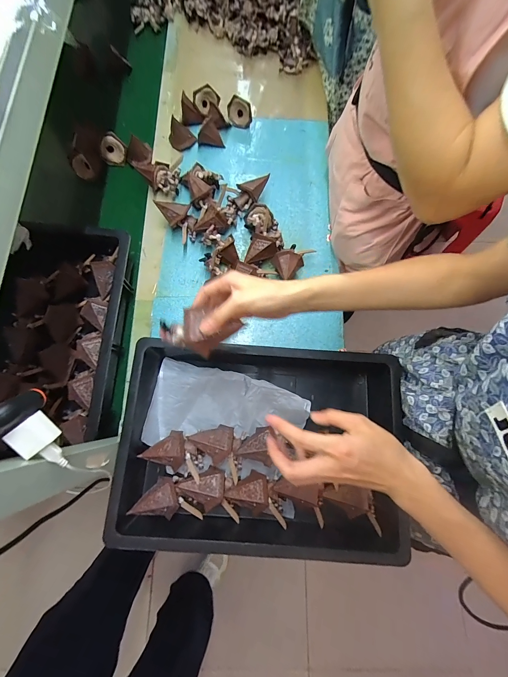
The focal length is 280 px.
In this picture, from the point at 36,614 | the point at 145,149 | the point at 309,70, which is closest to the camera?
the point at 145,149

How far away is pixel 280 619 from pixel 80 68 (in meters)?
1.934

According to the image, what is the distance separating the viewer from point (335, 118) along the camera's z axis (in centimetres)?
73.2

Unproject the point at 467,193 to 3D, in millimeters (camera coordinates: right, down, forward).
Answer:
(216, -147, 287)

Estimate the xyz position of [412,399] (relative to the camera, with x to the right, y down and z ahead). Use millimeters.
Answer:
(233, 90, 419)

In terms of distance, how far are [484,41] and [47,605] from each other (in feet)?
6.087

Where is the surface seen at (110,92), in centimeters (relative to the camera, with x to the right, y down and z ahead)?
(-37.0, -63.5, 73.4)

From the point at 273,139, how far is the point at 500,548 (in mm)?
812

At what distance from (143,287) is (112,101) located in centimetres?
55.0

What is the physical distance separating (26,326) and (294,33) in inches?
37.13

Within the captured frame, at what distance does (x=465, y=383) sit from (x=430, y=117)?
0.858 feet

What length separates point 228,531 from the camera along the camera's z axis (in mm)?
450

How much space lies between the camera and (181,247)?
62.1 cm

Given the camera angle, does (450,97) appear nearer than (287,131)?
Yes

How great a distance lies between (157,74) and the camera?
2.628ft

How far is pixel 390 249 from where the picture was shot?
509 millimetres

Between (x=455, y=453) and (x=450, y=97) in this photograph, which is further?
(x=455, y=453)

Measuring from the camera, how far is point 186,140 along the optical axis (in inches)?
26.45

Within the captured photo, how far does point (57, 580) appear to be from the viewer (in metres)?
1.177

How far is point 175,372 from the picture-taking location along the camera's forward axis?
0.508 meters

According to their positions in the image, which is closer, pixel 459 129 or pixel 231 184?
pixel 459 129

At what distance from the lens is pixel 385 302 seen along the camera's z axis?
350 millimetres

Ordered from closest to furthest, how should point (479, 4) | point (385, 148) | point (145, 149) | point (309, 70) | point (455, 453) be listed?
1. point (479, 4)
2. point (455, 453)
3. point (385, 148)
4. point (145, 149)
5. point (309, 70)
